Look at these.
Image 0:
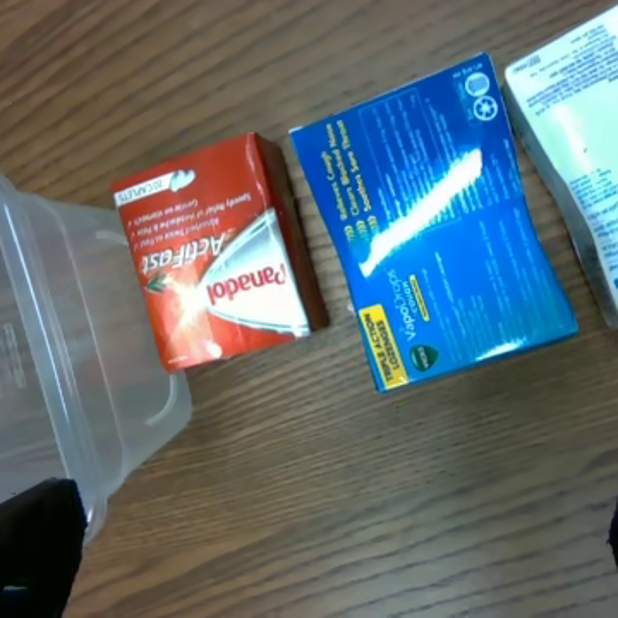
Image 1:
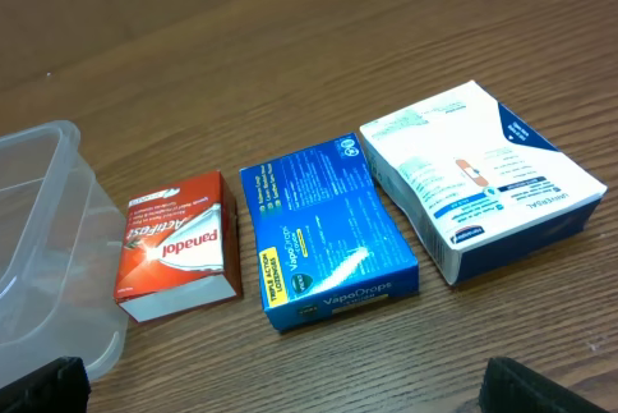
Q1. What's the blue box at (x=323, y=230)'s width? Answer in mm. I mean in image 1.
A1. 74

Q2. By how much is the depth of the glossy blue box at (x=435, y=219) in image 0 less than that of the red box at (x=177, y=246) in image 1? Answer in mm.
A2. 45

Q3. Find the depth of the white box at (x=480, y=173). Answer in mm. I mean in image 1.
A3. 214

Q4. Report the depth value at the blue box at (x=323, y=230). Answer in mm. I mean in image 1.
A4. 228

